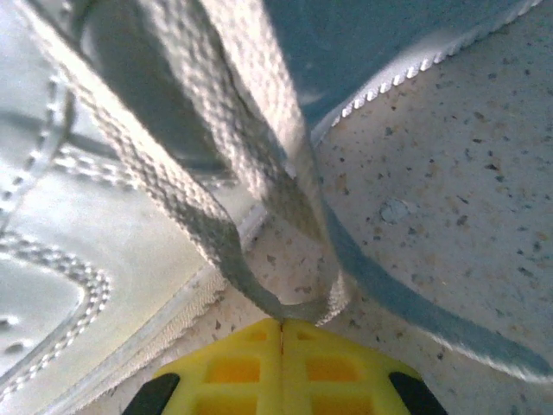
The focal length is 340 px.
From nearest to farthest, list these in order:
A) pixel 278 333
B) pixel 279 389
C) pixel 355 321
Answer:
pixel 279 389 < pixel 278 333 < pixel 355 321

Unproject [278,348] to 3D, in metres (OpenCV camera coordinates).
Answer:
(0.000, 0.030, 0.073)

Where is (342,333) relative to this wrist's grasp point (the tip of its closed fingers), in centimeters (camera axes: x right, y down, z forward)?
(1.8, 0.2, 0.8)

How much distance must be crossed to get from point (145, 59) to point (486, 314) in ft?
0.348

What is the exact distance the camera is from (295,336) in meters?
0.079

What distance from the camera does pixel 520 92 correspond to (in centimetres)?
10.4

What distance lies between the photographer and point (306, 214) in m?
0.084

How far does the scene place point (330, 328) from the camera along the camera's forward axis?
10.1 centimetres

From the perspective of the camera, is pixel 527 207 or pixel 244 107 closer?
pixel 244 107

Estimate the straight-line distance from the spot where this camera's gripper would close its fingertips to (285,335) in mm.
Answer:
14

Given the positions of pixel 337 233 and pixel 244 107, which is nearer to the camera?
pixel 244 107

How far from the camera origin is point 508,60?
10.6cm

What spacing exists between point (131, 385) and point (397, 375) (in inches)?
3.44

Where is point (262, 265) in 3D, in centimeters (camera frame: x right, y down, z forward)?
(-0.5, 1.7, 10.8)

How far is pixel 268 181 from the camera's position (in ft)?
0.244

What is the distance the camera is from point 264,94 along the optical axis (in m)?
0.064

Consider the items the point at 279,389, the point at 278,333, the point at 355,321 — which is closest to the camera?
the point at 279,389

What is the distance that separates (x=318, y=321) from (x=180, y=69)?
0.075m

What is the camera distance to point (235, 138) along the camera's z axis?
6.7 cm

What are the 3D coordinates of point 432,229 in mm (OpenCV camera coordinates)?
(47, 6, 102)

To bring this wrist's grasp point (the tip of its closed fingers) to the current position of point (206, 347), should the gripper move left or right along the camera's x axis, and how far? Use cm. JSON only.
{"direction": "left", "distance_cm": 1.7}

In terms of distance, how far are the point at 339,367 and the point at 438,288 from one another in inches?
1.77

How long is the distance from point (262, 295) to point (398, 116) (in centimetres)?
7.1

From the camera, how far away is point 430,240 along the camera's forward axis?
101mm

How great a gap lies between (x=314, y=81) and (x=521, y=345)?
0.098m

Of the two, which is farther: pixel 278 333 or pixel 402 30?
pixel 402 30
